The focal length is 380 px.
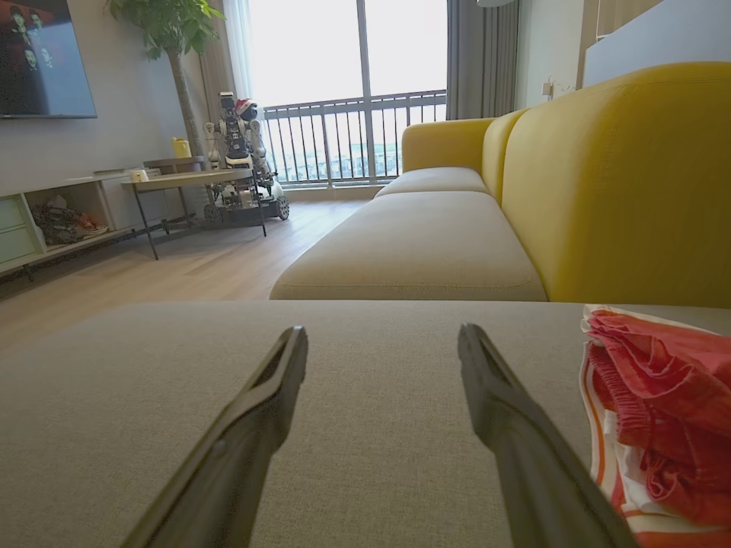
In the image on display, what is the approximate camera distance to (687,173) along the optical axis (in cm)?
48.9

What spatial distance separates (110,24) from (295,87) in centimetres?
150.2

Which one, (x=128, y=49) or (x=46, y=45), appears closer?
(x=46, y=45)

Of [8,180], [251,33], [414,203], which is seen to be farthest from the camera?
[251,33]

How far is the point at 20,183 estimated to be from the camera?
213.9 centimetres

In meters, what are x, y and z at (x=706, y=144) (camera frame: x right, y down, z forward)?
(0.449, -0.170, 0.472)

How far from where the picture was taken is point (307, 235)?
247.8 centimetres

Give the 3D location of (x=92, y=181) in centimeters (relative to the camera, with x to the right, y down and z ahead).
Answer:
(-157.8, -53.6, 220.1)

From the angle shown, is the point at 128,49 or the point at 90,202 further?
the point at 128,49

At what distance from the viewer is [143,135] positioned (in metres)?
2.93

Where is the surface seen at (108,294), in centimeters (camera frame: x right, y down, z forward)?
(-121.4, 9.6, 181.0)

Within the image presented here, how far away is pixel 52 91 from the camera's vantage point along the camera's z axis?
7.447 feet

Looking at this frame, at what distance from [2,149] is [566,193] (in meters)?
2.81

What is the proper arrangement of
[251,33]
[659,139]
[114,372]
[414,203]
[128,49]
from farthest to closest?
1. [251,33]
2. [128,49]
3. [414,203]
4. [659,139]
5. [114,372]

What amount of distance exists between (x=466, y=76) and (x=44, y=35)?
291.5cm

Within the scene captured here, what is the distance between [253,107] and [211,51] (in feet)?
3.68

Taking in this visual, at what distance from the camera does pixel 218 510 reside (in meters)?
0.06

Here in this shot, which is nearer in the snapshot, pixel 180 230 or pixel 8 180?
pixel 8 180

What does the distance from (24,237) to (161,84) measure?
1.82 metres

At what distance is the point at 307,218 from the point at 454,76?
1.71m

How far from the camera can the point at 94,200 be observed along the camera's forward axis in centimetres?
229.2

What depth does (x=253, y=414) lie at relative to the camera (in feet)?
0.26

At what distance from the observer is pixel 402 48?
3265mm
